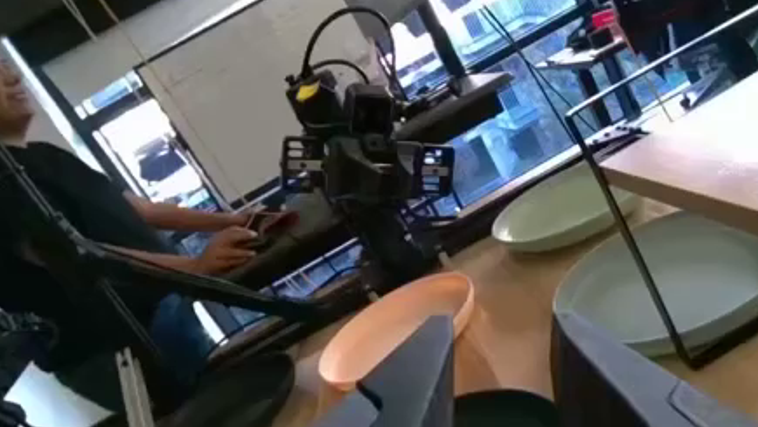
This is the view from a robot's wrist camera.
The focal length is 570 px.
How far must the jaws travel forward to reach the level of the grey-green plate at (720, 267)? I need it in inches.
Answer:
12.2
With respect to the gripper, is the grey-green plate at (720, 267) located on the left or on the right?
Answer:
right
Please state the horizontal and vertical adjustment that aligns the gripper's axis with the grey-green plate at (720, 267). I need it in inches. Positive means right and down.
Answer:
[7.9, 4.7]
